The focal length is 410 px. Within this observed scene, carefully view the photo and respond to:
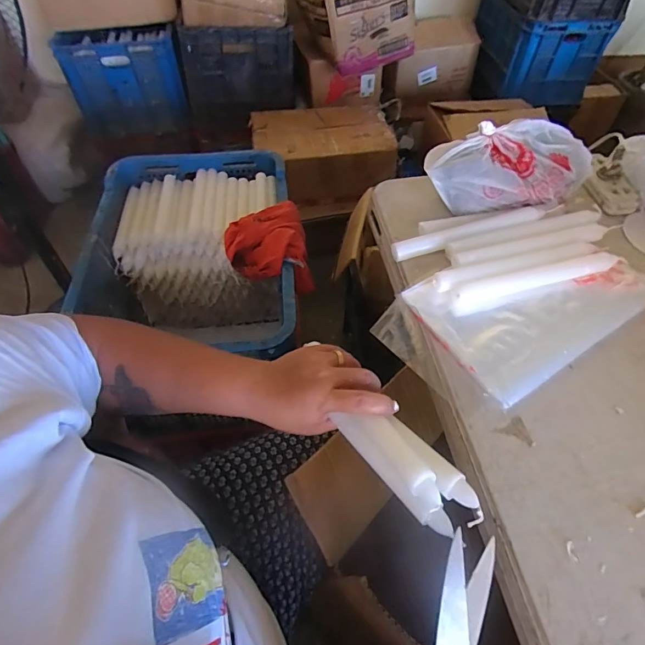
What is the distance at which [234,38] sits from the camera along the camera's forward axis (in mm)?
1300

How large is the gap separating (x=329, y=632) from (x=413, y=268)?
1.927 feet

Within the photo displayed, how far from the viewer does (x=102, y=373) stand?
0.386 meters

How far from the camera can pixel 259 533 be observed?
45.2cm

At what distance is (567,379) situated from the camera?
39.5 cm

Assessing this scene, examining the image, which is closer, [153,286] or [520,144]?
[520,144]

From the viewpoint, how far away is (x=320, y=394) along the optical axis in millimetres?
365

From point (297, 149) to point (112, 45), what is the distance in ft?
2.209

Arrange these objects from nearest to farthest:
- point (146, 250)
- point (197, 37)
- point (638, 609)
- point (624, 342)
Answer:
point (638, 609) → point (624, 342) → point (146, 250) → point (197, 37)

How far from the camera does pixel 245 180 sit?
0.902 m

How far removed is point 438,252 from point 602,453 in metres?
0.267

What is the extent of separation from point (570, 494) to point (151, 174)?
0.942m

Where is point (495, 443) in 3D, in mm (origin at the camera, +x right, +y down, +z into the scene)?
(152, 106, 362)

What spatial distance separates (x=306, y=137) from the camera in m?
1.312

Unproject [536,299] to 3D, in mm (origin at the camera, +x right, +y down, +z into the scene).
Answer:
(235, -25, 450)

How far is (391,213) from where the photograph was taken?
1.781ft

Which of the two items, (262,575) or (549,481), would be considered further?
(262,575)

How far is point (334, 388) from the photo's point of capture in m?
0.367

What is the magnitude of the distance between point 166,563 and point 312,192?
1229 millimetres

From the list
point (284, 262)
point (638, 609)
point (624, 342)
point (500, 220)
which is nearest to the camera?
point (638, 609)

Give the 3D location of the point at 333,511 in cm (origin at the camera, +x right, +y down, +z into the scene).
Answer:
(1.4, 23.1, 51.1)

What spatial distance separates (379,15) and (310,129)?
43.1 cm

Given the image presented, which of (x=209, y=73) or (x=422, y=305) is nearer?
(x=422, y=305)
